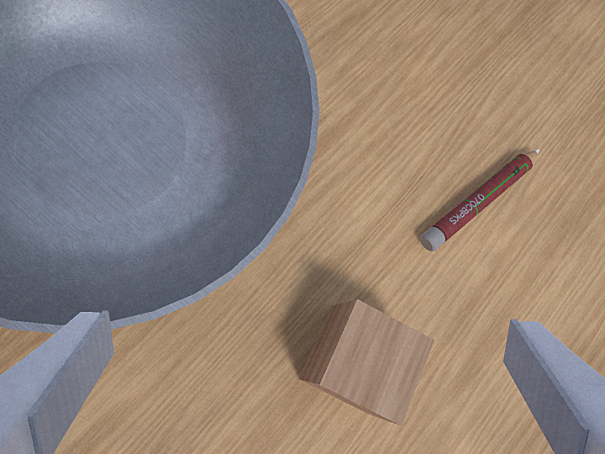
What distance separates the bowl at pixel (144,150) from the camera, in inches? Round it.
10 inches
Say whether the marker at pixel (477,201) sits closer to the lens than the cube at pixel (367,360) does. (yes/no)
No
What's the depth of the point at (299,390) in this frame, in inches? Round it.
10 inches
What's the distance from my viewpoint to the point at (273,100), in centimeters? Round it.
26 centimeters
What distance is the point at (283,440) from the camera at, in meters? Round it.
0.26 meters
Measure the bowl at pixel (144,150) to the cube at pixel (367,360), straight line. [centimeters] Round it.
15 centimeters
